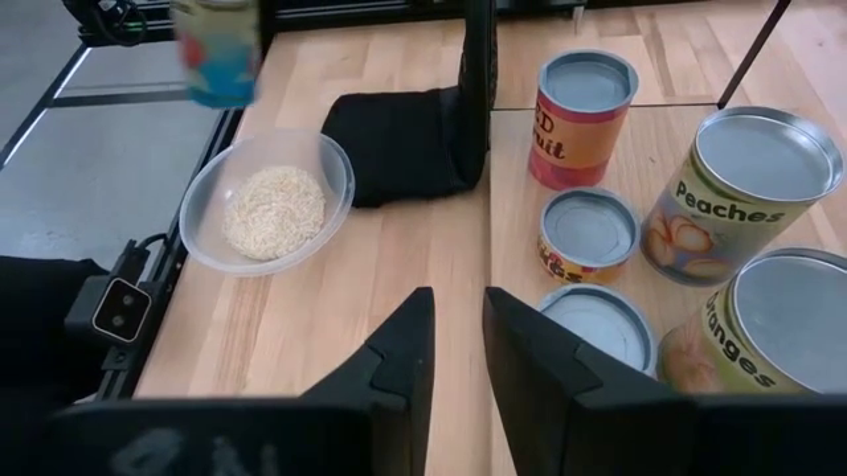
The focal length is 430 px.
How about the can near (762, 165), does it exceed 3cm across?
yes
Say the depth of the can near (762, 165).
about 22.3cm
